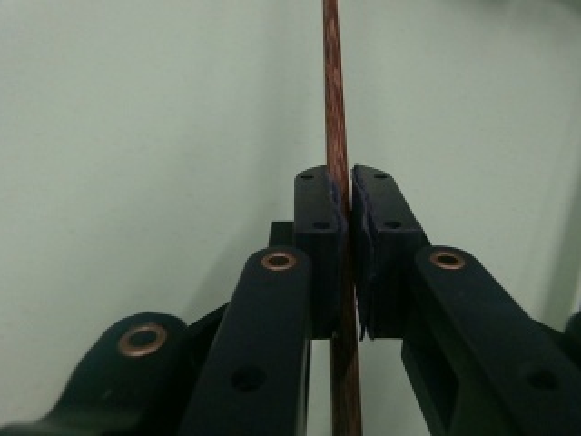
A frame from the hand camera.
I need to know which of the surface at 60,91 and the surface at 427,35 is farther from the camera.
Answer:
the surface at 427,35
I need to know which of the surface at 171,168 and the surface at 378,102 is farther from the camera.
Answer:
the surface at 378,102
I need to know which of the tray seen at 115,137 and the surface at 369,235 is farther from the camera.
Answer:
the tray seen at 115,137
I need to know which of the surface at 258,338 and the surface at 59,35 is farther from the camera.
Answer:
the surface at 59,35
Find the distance between the surface at 378,102 and the tray seen at 115,137. In inches, please. Round it. Say it as you would aloud.
Answer:
four inches
